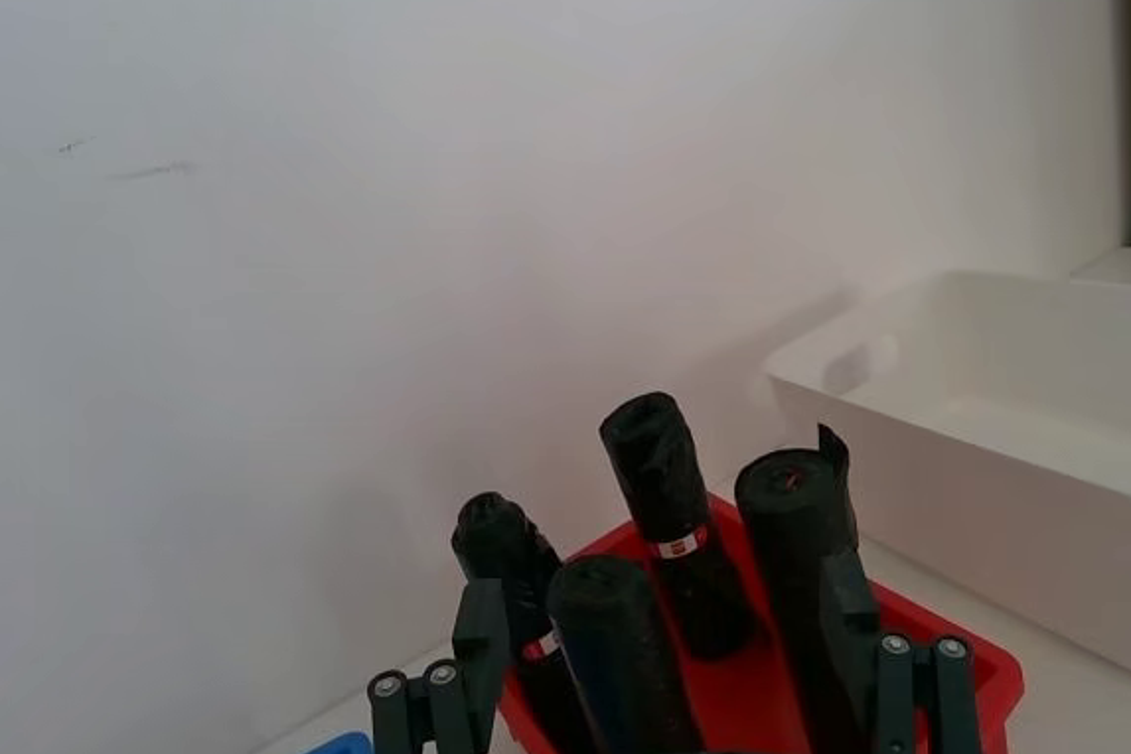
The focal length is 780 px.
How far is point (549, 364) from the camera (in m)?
0.541
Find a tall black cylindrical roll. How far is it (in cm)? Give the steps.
Location: (648, 439)
Endpoints: (647, 539), (709, 515)
Apparent span = √((709 − 647)² + (539 − 515)²) = 66 px
Physical span ≈ 3.6 cm
Distance from the camera = focal length × physical span / apparent span = 780 × 3.6 / 66 = 42.5 cm
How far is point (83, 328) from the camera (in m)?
0.403
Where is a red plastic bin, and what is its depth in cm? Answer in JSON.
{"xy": [743, 723], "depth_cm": 40.6}
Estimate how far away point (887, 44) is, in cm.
63.3
